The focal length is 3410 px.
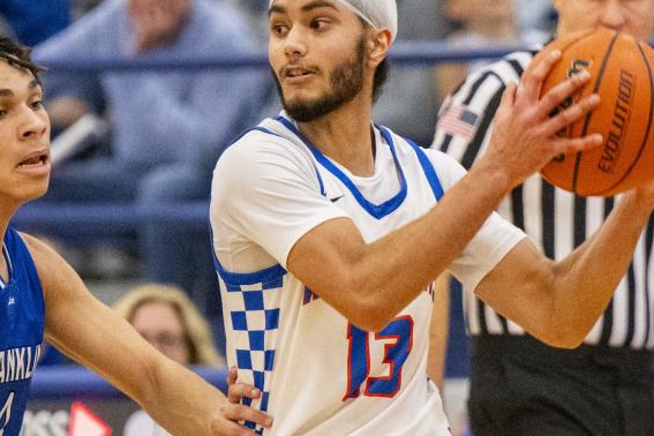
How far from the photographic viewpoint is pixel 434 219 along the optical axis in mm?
6671

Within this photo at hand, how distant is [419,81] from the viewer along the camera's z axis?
596 inches

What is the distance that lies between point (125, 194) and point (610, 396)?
22.7 feet

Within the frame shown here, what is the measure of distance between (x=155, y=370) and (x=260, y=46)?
28.6ft

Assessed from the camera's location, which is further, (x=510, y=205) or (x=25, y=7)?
(x=25, y=7)

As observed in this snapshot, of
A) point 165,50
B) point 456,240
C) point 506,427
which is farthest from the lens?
point 165,50

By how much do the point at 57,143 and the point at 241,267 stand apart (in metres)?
8.58

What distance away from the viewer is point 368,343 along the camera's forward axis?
721cm

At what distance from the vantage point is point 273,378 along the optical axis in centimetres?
723

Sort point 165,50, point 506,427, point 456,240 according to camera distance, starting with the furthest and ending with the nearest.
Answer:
point 165,50 → point 506,427 → point 456,240

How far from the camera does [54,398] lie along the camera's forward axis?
10.9 meters

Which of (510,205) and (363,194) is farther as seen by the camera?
(510,205)

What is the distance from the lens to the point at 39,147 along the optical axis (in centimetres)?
741

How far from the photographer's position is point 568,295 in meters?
7.58

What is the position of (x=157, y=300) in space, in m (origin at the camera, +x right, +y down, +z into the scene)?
(-0.64, 0.31, 12.92)

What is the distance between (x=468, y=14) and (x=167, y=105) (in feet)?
4.82

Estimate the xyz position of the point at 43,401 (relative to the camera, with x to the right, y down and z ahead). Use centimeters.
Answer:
(-90, 59, 1086)

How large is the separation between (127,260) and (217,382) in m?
6.74

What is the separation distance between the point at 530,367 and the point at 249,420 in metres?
1.76

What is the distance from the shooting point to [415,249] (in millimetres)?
6678

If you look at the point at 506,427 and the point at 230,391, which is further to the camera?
the point at 506,427

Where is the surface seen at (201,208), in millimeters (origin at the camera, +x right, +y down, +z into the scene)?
(-533, -42, 14478)

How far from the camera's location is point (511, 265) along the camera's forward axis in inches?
304
